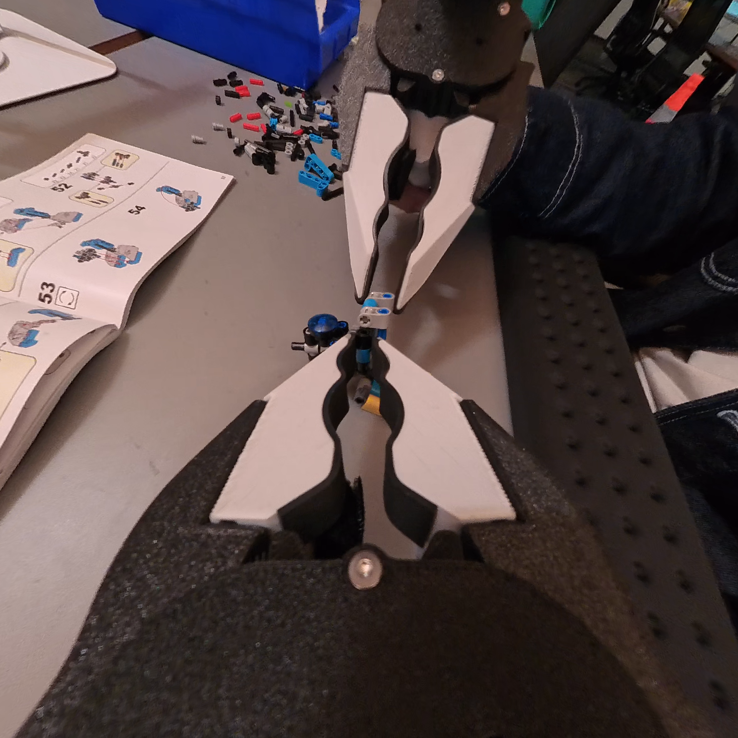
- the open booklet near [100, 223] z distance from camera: 22 centimeters.
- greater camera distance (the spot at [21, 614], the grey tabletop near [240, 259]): The grey tabletop near [240, 259].
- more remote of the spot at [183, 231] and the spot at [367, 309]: The spot at [183, 231].
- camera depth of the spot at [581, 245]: 31 centimeters.
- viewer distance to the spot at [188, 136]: 30 centimeters.
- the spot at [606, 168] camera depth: 26 centimeters.
